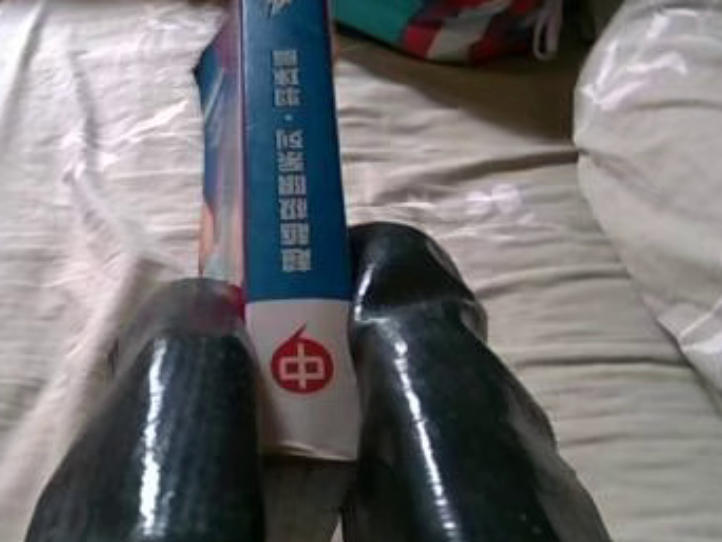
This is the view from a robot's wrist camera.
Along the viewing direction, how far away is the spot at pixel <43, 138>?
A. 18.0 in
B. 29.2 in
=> B
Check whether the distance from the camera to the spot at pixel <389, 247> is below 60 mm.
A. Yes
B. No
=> B
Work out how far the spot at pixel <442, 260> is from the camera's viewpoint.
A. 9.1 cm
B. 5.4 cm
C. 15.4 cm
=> A
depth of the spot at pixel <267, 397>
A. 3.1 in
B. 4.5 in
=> A
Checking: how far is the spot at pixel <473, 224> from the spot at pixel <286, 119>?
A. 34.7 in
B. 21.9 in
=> B
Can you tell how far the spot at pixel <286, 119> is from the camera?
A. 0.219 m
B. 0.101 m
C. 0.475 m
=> B
